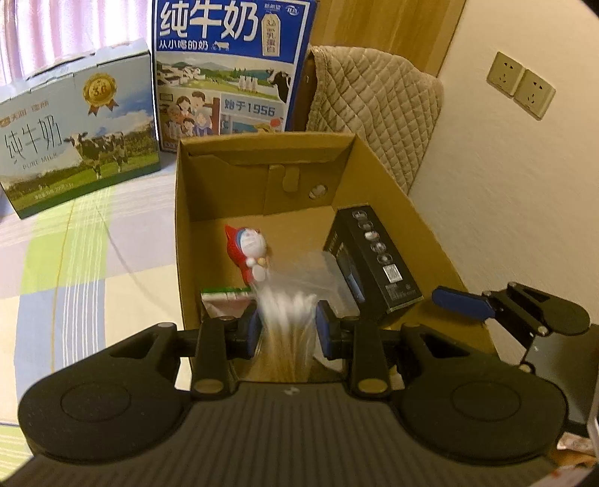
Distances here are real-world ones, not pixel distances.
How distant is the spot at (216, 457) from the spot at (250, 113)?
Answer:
Approximately 406 millimeters.
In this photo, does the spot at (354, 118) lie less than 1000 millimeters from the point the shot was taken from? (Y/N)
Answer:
Y
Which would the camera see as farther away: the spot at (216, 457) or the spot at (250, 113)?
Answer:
The spot at (250, 113) is further.
